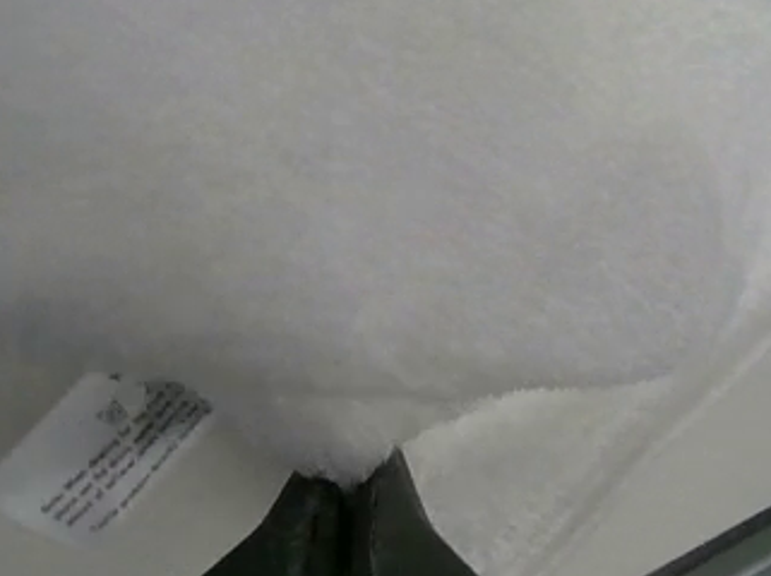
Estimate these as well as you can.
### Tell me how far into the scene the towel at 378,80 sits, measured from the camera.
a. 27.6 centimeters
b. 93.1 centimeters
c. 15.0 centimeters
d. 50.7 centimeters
c

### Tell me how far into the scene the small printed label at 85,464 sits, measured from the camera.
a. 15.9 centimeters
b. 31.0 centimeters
a

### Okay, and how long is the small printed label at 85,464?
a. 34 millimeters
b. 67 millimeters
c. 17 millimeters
a

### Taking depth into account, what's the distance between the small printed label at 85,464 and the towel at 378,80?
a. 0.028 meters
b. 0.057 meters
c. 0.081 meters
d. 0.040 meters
c

